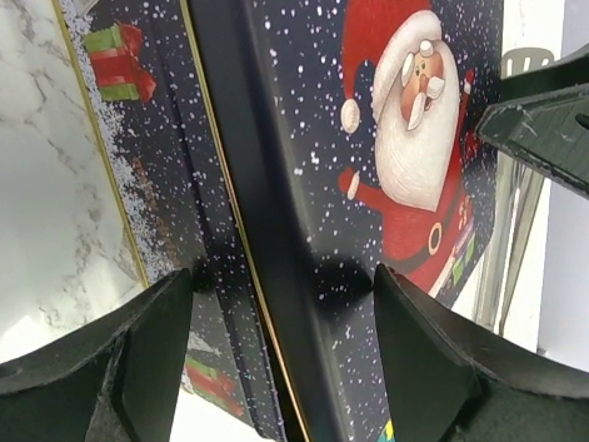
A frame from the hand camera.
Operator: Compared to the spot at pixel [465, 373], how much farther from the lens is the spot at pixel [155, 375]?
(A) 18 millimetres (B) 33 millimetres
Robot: (B)
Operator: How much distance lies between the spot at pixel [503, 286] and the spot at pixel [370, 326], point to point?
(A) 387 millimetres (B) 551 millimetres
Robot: (A)
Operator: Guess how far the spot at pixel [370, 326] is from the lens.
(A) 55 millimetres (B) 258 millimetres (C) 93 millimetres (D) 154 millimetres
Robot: (D)
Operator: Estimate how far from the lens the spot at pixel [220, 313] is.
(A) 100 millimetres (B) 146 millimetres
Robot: (B)
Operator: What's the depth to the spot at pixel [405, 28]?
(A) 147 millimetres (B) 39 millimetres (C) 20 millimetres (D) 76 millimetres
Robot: (A)
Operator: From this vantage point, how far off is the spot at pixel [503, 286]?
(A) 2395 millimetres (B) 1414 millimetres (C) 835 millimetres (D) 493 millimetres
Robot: (D)
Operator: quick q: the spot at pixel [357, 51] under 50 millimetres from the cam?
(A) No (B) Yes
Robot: (A)
